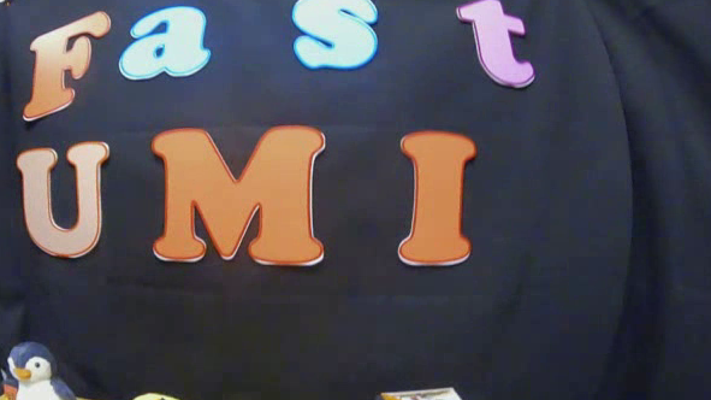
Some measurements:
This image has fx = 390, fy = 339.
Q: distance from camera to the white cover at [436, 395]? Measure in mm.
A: 645
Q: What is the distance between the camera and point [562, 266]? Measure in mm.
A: 796
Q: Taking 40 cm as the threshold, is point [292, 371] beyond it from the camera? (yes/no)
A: yes
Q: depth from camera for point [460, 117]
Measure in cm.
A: 80.1
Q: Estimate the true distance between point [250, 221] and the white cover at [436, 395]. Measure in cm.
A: 54.3
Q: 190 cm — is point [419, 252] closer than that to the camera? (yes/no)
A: yes
